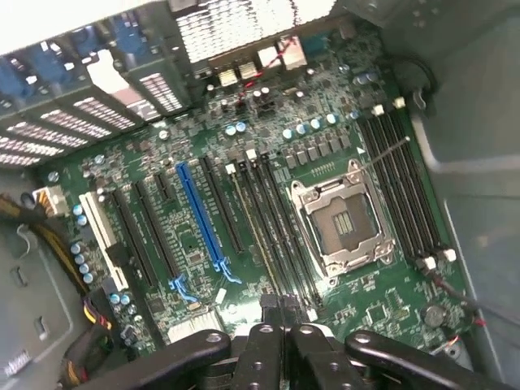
Question: Which side should I shove the processor socket from, left or right, so it slides out of the frame across the more distant side edge?
Answer: right

Question: To push the processor socket aside, should the gripper travel along the right or left part of the frame?
Answer: right

